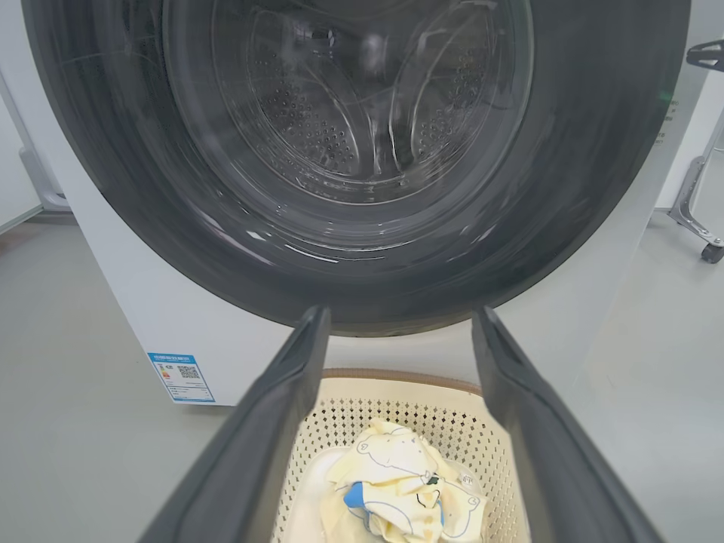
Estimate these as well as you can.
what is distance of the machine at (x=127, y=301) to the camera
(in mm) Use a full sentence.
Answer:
The photo places the machine at (x=127, y=301) at a depth of 459 mm.
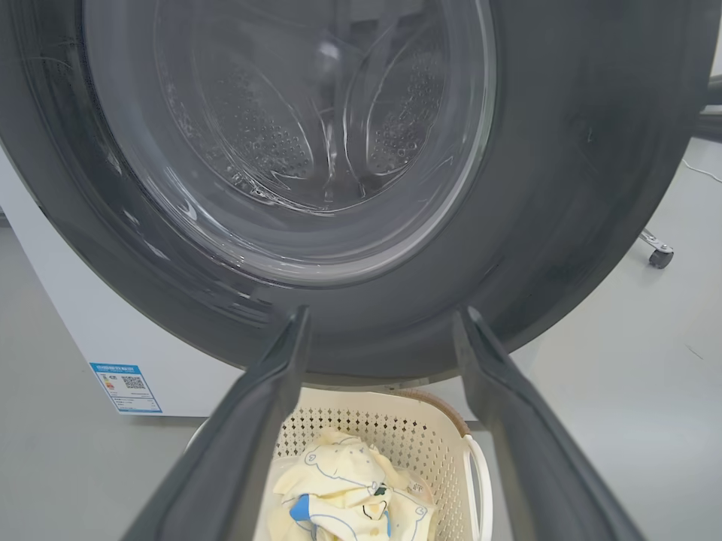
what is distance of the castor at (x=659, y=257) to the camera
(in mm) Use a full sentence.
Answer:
The photo places the castor at (x=659, y=257) at a depth of 945 mm.
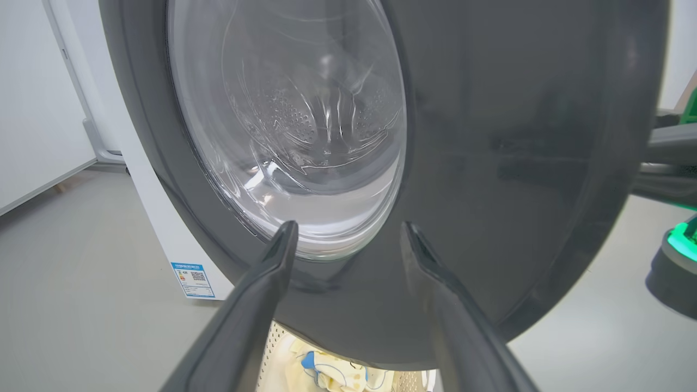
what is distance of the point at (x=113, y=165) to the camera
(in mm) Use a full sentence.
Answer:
The photo places the point at (x=113, y=165) at a depth of 1162 mm.
